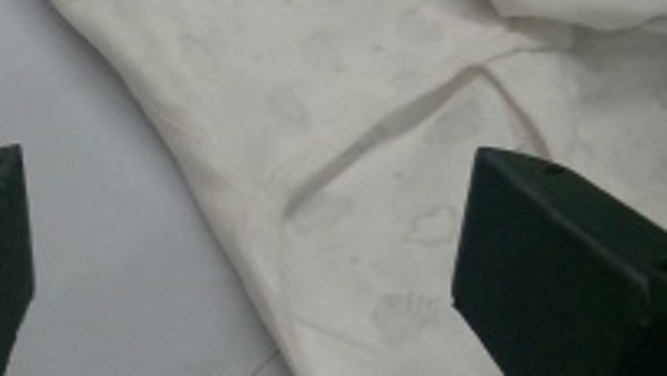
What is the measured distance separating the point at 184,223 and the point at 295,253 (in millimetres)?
32

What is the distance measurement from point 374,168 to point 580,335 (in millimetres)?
135

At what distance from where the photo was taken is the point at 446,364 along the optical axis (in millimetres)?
191

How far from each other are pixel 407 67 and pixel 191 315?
12.0 centimetres

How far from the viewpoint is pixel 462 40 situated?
0.866 ft

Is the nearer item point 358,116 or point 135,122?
point 135,122

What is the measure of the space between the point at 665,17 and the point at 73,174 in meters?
0.224

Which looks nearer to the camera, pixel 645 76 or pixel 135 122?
pixel 135 122

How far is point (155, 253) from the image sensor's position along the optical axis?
185 mm

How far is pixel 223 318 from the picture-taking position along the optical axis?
180 millimetres

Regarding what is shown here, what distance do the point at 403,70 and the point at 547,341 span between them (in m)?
0.166

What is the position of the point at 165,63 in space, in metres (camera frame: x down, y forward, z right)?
(-0.037, 0.211, -0.050)

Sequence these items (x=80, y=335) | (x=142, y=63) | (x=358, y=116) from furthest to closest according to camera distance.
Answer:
(x=358, y=116), (x=142, y=63), (x=80, y=335)

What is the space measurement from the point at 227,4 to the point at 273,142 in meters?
0.058

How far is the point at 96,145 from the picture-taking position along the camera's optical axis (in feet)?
0.650

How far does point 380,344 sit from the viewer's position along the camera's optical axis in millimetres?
188

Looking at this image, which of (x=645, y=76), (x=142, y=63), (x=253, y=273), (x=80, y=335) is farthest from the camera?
(x=645, y=76)

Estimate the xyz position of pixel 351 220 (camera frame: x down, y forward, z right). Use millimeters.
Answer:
(10, 208, 4)

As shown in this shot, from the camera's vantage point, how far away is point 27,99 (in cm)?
19.9

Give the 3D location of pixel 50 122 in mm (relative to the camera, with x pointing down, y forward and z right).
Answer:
(-19, 198, -82)

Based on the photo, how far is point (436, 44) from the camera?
0.862 ft

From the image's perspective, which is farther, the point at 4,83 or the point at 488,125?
the point at 488,125

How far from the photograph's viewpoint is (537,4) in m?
0.275
